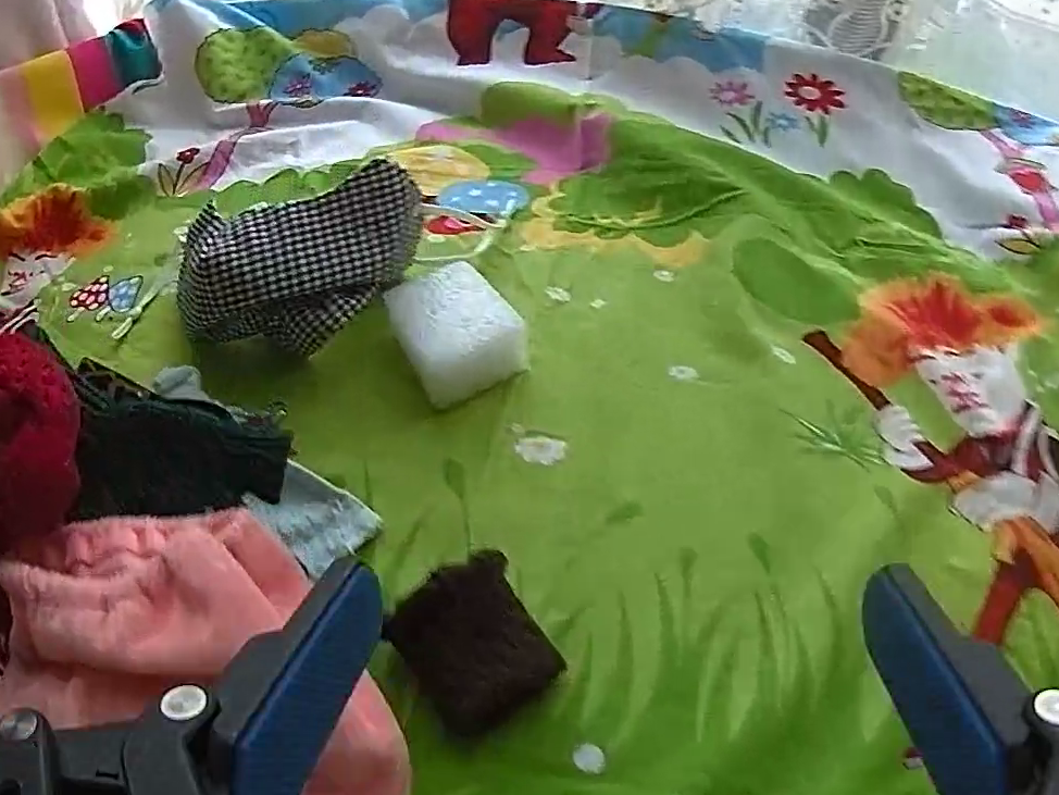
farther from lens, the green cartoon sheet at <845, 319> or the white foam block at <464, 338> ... the green cartoon sheet
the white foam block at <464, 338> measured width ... 5 centimeters
